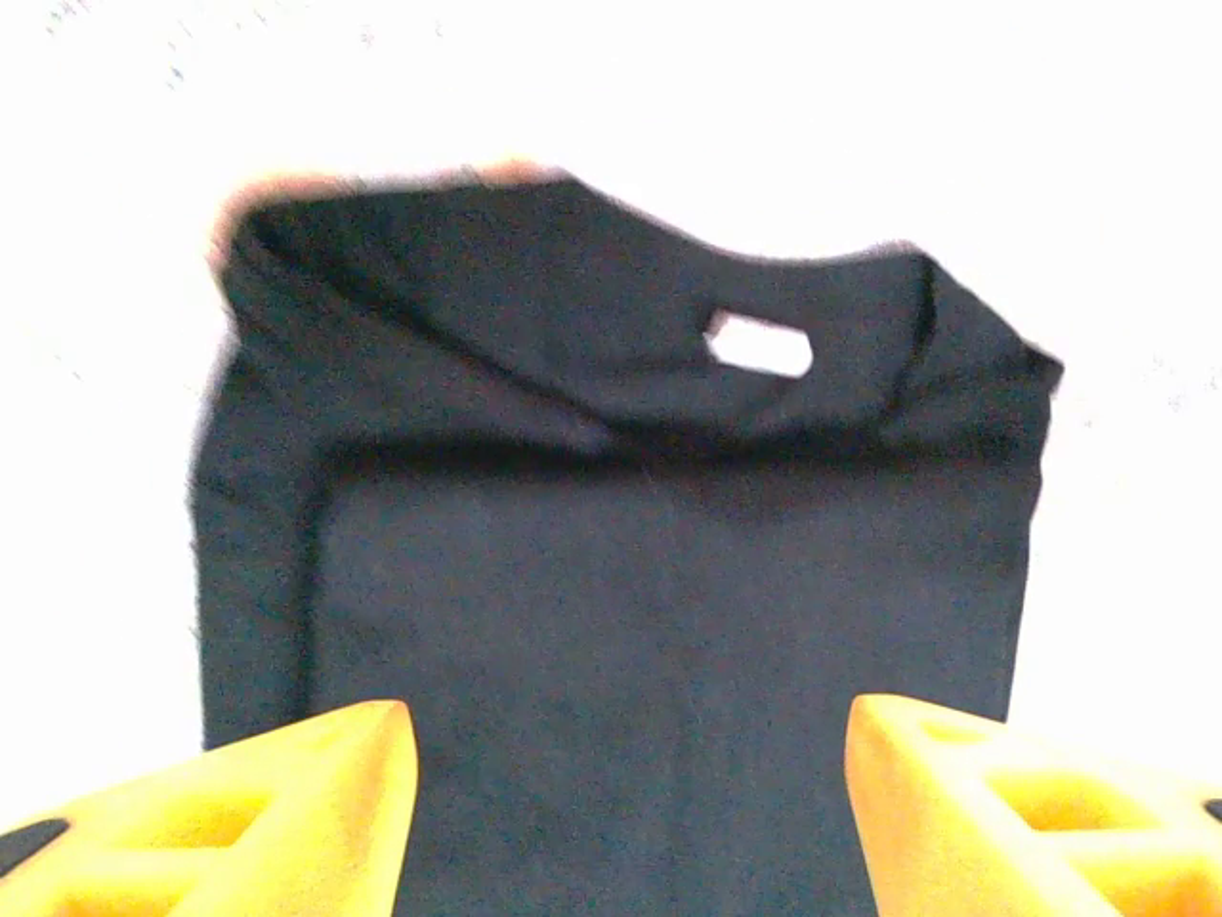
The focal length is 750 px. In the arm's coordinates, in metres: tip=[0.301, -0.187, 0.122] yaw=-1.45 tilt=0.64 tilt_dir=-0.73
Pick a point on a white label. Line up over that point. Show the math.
White label: pixel (745, 342)
Going straight down, the gripper lands at: (435, 593)
Error right in the image: about 0.100 m
Error up in the image: about 0.064 m
Image right, in the arm's axes = (cos(yaw), sin(yaw)) = (cos(-1.45), sin(-1.45)) = (0.121, -0.993)
Image up, in the arm's axes = (-sin(yaw), cos(yaw)) = (0.993, 0.121)
Move = error right * image right + error up * image up = 0.100 * (0.121, -0.993) + 0.064 * (0.993, 0.121) = (0.076, -0.092) m
Goal = tip + move = (0.301, -0.187) + (0.076, -0.092) = (0.377, -0.279) m
Distance to move = sqrt(0.076^2 + (-0.092)^2) = 0.119 m
Lined up before the move (within 0.02 m)? 0.119 >= 0.02, so no
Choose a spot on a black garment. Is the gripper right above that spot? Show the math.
Black garment: pixel (631, 562)
Going straight down, the gripper lands at: (435, 593)
Error right in the image: about 0.050 m
Error up in the image: about 0.004 m
Image right, in the arm's axes = (cos(yaw), sin(yaw)) = (cos(-1.45), sin(-1.45)) = (0.121, -0.993)
Image up, in the arm's axes = (-sin(yaw), cos(yaw)) = (0.993, 0.121)
Move = error right * image right + error up * image up = 0.050 * (0.121, -0.993) + 0.004 * (0.993, 0.121) = (0.010, -0.049) m
Goal = tip + move = (0.301, -0.187) + (0.010, -0.049) = (0.311, -0.236) m
Distance to move = sqrt(0.010^2 + (-0.049)^2) = 0.050 m
Lined up (within 0.02 m)? 0.050 >= 0.02, so no
